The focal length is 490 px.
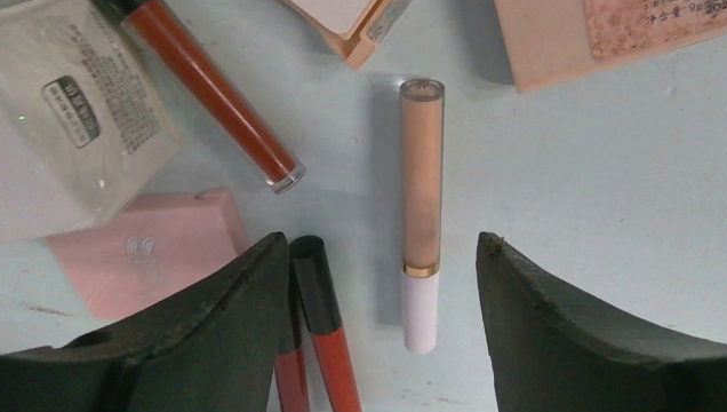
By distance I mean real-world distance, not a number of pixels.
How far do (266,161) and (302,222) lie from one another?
0.106ft

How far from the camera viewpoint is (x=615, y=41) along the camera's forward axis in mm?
120

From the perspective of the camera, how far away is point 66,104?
0.123 m

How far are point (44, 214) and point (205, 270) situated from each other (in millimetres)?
66

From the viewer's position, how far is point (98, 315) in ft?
0.685

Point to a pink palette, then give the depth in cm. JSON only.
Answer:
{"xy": [145, 262], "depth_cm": 18.8}

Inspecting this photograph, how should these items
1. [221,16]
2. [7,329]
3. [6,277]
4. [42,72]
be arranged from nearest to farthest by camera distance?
[42,72] → [221,16] → [6,277] → [7,329]

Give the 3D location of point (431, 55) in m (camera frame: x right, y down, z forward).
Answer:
(0.020, -0.043, 0.138)

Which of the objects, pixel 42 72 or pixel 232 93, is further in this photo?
pixel 232 93

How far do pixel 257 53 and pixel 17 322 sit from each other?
185mm

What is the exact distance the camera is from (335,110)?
152 mm

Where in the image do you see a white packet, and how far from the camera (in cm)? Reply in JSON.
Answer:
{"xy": [2, 125], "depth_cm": 11.5}

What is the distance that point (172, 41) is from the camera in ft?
0.448

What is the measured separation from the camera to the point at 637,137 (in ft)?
0.468

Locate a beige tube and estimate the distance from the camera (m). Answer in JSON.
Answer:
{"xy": [422, 208], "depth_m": 0.156}

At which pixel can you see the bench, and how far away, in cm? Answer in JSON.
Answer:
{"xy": [644, 228], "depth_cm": 16.0}

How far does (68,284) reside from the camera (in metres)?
0.216

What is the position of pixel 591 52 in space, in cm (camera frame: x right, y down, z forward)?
(5.9, -4.0, 12.2)

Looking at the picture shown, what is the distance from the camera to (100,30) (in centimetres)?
13.7

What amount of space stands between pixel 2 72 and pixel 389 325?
0.495 feet

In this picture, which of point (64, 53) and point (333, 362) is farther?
point (333, 362)
